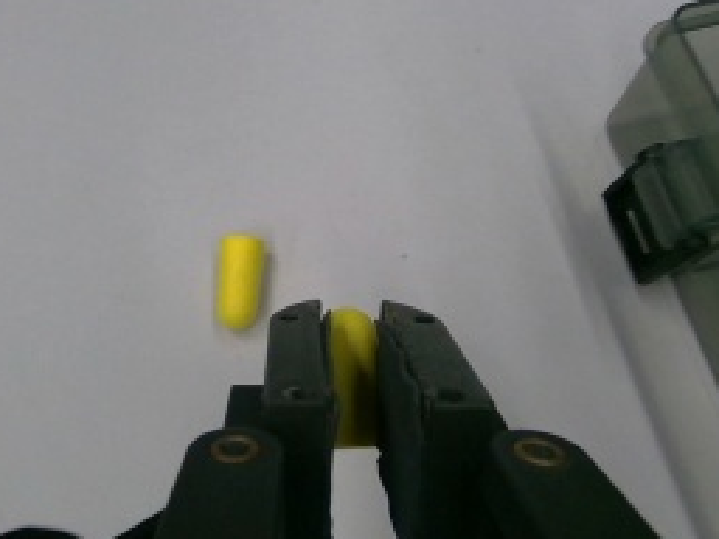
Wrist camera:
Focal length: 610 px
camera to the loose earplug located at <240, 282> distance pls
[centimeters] 16.1
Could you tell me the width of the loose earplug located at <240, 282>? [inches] 0.5
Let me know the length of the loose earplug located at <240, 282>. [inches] 1.0
